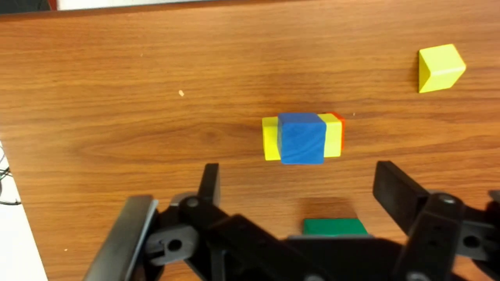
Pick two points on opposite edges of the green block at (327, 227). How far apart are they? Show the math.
Real span ≈ 6.2 cm
Edges: (303, 227), (363, 227)
Span in the image = 363 − 303 = 60 px
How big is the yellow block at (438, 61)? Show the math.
Real span ≈ 3.8 cm
Edges: (436, 46), (444, 88)
Span in the image = √((444 − 436)² + (88 − 46)²) = 43 px
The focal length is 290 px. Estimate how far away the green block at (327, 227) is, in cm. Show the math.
Depth = focal length × real span ÷ span in the image = 290 × 6.2 ÷ 60 = 30.0 cm
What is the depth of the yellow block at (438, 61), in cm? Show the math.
Depth = focal length × real span ÷ span in the image = 290 × 3.8 ÷ 43 = 25.6 cm
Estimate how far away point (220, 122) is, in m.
0.28
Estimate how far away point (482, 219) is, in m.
0.11
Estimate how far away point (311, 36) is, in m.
0.26
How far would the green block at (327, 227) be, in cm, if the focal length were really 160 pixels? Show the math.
Depth = focal length × real span ÷ span in the image = 160 × 6.2 ÷ 60 = 16.5 cm
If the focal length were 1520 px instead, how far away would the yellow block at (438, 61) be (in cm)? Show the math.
Depth = focal length × real span ÷ span in the image = 1520 × 3.8 ÷ 43 = 134.3 cm
